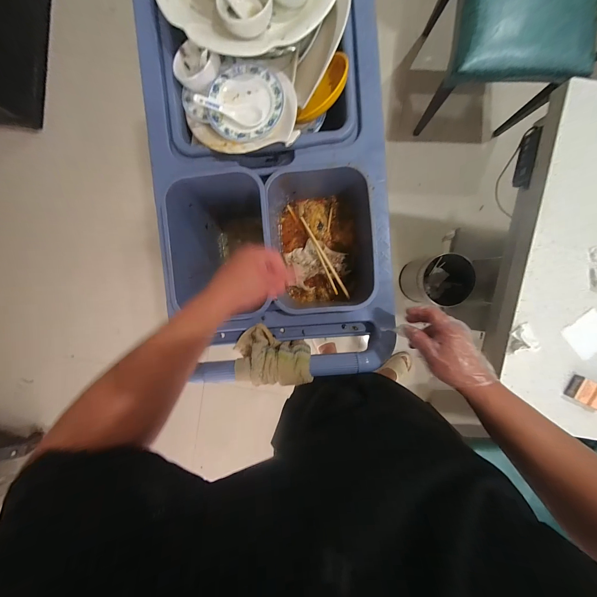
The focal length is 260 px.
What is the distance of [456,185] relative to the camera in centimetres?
137.7

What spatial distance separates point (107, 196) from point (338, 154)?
1753mm

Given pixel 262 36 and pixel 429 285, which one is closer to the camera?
pixel 262 36

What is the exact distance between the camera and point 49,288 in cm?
157.2

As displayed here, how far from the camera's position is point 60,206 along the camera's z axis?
1.535 m

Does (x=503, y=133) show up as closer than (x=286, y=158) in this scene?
No

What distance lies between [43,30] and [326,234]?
1.748 meters

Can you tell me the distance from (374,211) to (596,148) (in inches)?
20.40

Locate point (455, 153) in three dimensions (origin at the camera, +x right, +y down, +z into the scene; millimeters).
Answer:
(798, -738, 1320)

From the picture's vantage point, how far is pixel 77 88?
1.356 meters

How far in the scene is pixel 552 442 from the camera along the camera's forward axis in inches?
11.71

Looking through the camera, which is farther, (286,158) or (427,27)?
(427,27)

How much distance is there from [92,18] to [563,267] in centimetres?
216.7

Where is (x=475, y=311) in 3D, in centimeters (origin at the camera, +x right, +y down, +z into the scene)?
(81.7, 5.9, 119.2)

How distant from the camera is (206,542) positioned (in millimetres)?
376

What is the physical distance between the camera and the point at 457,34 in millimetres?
893

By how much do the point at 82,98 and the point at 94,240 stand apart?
76.2 cm

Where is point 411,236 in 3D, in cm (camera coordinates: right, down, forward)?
(71.2, -39.0, 162.6)

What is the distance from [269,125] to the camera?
486 mm

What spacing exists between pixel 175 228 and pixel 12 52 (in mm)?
1600

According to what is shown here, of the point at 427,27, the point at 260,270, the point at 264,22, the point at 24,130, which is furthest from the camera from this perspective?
the point at 24,130

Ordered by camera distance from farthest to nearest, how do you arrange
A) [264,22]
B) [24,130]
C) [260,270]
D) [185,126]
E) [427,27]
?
[24,130] → [427,27] → [185,126] → [264,22] → [260,270]

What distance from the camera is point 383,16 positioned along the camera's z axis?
119.8 centimetres
